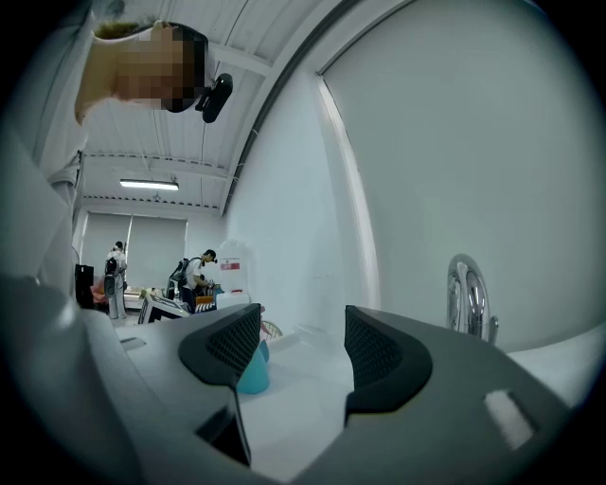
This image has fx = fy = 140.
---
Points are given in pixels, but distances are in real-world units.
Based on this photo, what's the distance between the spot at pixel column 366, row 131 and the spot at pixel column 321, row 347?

approx. 88.5 centimetres

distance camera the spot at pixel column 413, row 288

approx. 37.0 centimetres

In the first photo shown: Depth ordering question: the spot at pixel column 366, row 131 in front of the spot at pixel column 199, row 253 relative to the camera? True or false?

true

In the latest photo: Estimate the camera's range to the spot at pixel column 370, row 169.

approx. 51.7 centimetres

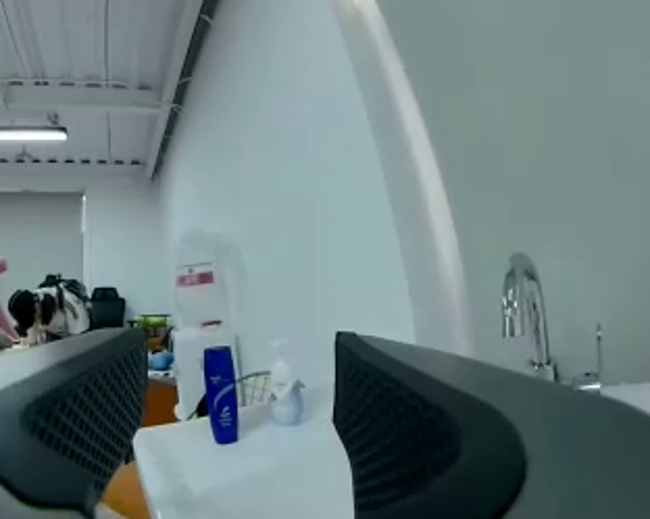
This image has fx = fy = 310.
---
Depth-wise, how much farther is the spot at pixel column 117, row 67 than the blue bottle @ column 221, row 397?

approx. 126.2 centimetres

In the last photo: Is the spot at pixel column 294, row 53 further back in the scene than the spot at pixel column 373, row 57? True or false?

true

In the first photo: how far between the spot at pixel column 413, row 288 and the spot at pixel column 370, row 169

approx. 46.8 centimetres

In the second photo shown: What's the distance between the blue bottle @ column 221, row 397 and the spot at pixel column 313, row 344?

approx. 44.7 centimetres

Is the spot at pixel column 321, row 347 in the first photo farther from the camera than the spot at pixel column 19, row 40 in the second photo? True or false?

false

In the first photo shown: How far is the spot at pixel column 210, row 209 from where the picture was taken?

approx. 353.3 centimetres

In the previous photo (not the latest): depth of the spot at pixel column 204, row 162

approx. 195.4 centimetres

